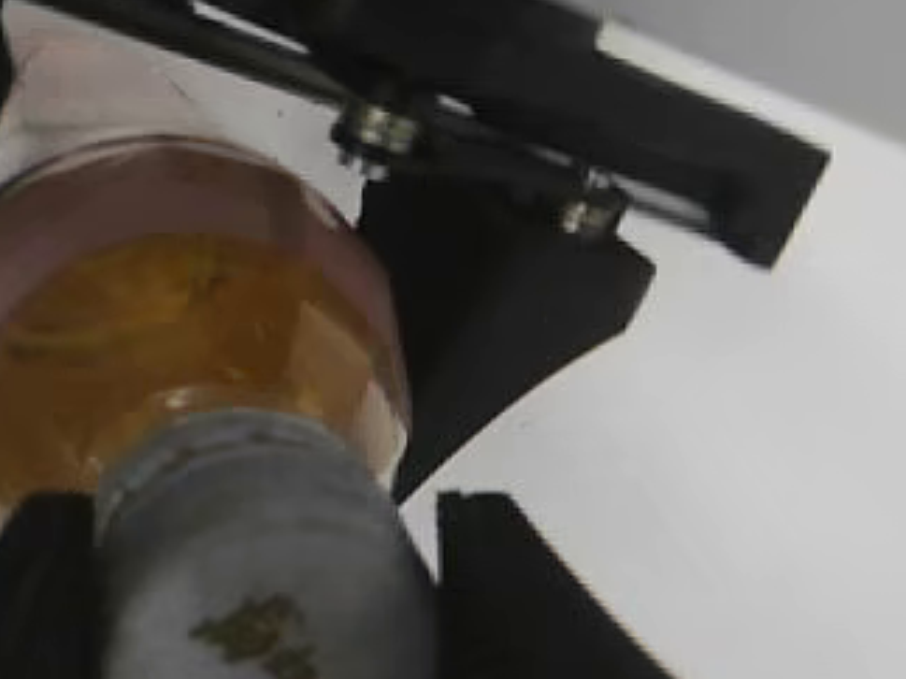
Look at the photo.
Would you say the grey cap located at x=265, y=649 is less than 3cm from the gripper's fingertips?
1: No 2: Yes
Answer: 2
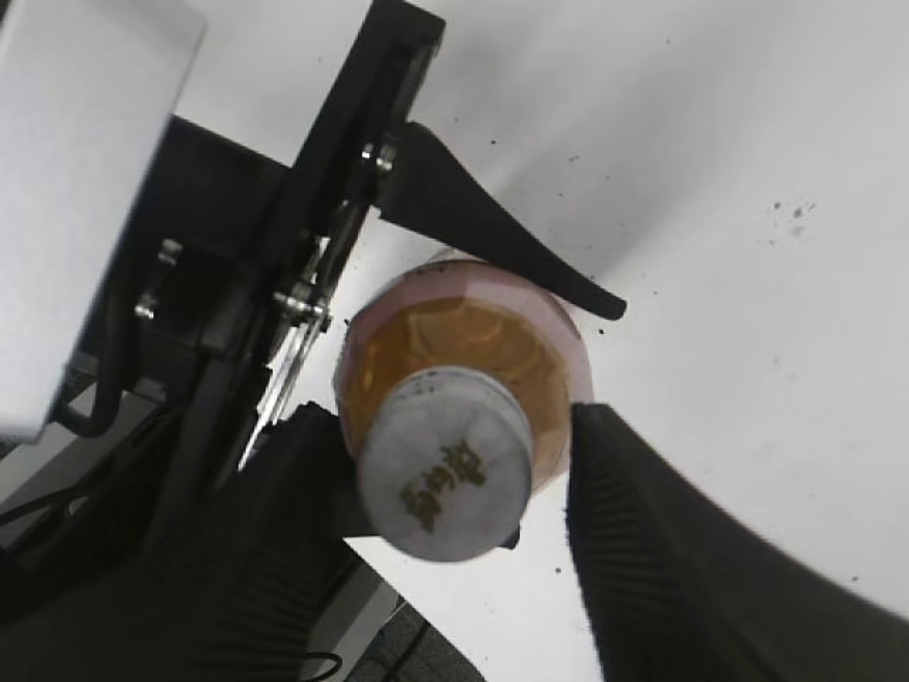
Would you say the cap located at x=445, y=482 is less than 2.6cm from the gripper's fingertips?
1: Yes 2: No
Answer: 1
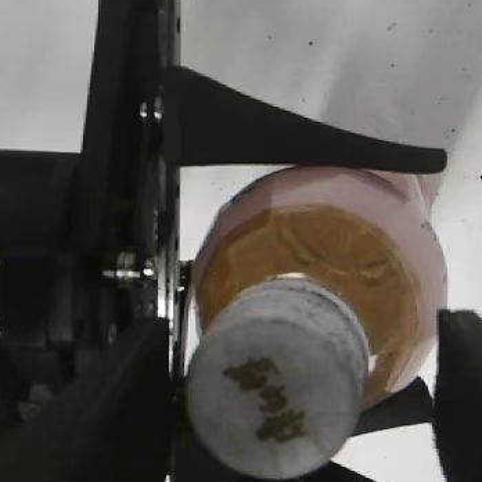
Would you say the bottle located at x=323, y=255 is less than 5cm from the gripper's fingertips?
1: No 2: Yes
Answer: 2
